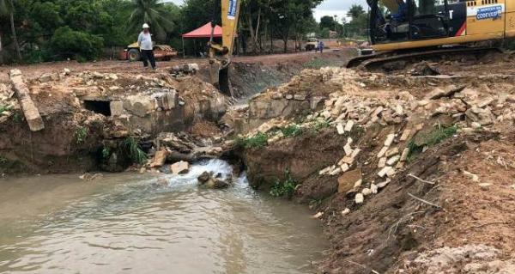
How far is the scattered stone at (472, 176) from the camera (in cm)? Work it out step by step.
Edges: (462, 172), (479, 179)
True span ~ 19.2 cm
Span in pixels = sqrt((479 - 462)**2 + (179 - 172)**2) = 18 px
Focal length ~ 490 px
Depth = focal length * true span / span in pixels = 490 * 19.2 / 18 = 522.7 cm
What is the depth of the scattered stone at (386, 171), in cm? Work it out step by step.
Edges: (378, 175), (392, 167)
True span ~ 25.3 cm
Span in pixels = sqrt((392 - 378)**2 + (175 - 167)**2) = 16 px
Depth = focal length * true span / span in pixels = 490 * 25.3 / 16 = 774.8 cm
